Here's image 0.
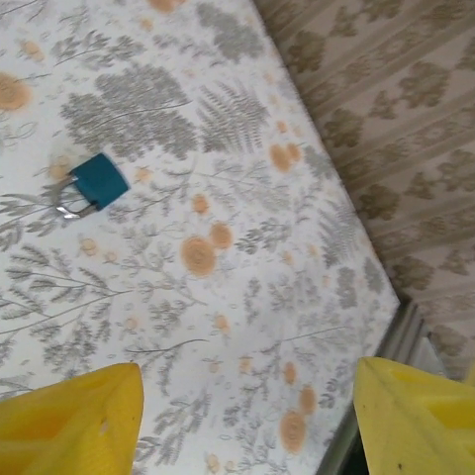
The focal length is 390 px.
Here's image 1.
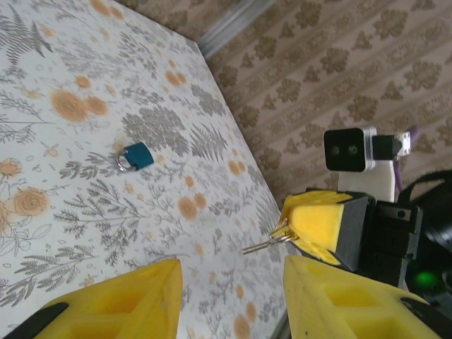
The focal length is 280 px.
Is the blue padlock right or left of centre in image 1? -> left
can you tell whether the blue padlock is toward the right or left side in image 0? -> left
